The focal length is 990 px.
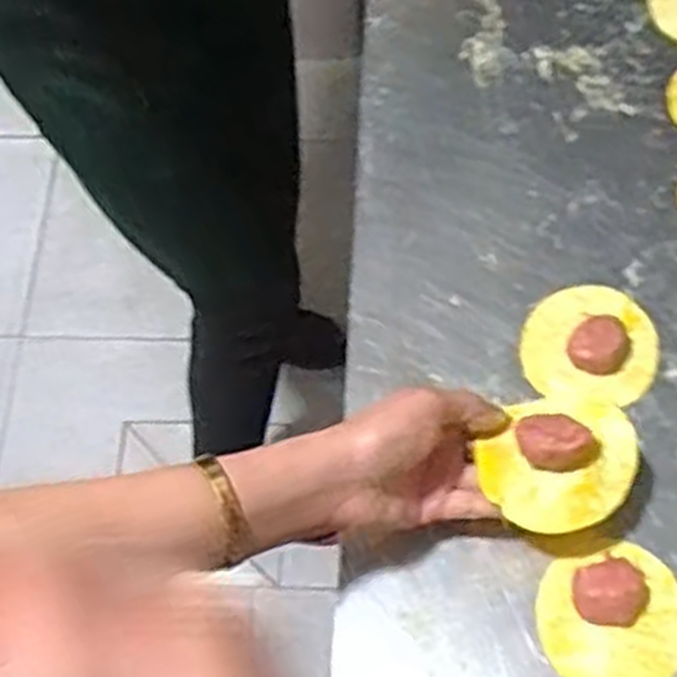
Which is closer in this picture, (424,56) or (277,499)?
(277,499)

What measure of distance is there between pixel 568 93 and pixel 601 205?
93 millimetres

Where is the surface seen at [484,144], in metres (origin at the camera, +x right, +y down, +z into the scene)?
(0.100, -0.128, 0.680)

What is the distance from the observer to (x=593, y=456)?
1.700 ft

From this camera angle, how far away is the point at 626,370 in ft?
1.945

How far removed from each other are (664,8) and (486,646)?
48.7cm

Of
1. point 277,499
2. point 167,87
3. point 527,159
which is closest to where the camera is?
point 277,499

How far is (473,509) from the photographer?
1.710 ft

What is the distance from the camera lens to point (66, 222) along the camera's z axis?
5.287 feet

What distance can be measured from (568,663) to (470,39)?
1.440ft

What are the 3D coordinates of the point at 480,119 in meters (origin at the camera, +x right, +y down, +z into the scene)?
(0.098, -0.146, 0.688)

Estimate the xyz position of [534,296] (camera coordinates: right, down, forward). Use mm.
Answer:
(126, -26, 630)

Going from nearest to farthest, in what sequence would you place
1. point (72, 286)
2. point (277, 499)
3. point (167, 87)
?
point (277, 499) → point (167, 87) → point (72, 286)

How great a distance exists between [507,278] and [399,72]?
0.179 m

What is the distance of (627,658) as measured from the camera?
1.672 ft

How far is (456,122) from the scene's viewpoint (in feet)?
2.256

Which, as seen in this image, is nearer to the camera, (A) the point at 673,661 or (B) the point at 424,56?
(A) the point at 673,661

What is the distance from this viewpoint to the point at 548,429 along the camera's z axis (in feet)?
1.663

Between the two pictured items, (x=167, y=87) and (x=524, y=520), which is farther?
(x=167, y=87)

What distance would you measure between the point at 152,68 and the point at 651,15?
0.442m

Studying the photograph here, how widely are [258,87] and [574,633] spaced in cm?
66.2

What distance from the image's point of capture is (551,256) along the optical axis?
639 millimetres

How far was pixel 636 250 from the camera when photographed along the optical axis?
0.634 m
